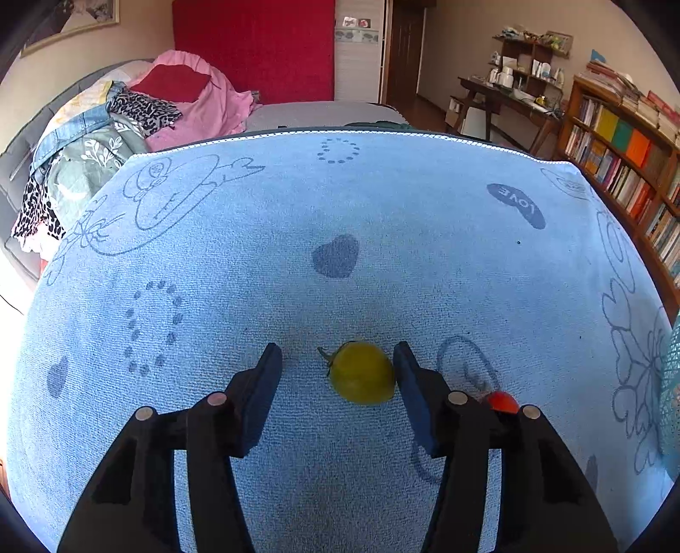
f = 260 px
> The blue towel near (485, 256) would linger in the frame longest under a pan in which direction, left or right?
Right
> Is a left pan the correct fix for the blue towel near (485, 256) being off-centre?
No
